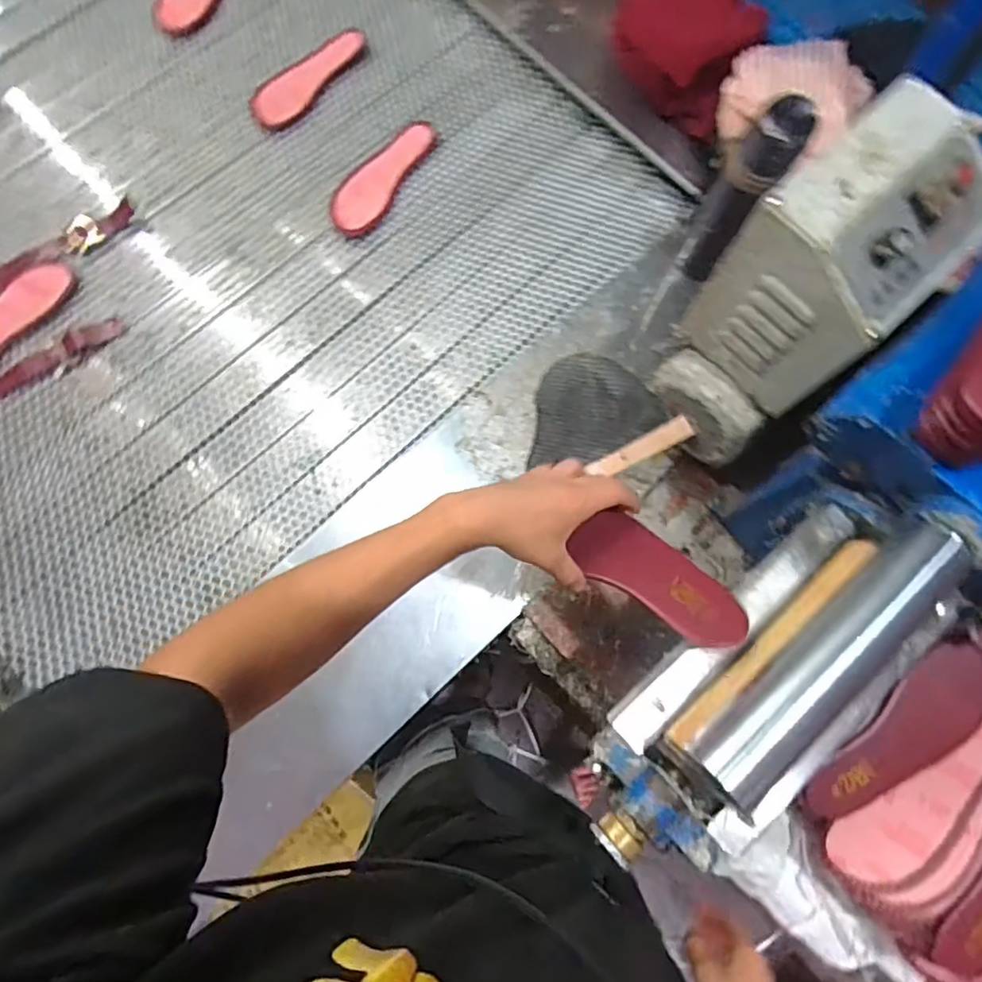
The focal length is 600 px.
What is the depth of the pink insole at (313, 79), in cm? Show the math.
Edges: (254, 119), (366, 43)
Real size ~ 21.4 cm
Apparent size = sqrt((366 - 254)**2 + (119 - 43)**2) = 135 px
Distance from the camera = focal length * real size / apparent size = 600 * 21.4 / 135 = 95.1 cm
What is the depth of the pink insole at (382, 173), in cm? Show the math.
Edges: (430, 124), (338, 231)
Real size ~ 21.7 cm
Apparent size = sqrt((430 - 338)**2 + (231 - 124)**2) = 141 px
Distance from the camera = focal length * real size / apparent size = 600 * 21.7 / 141 = 92.3 cm
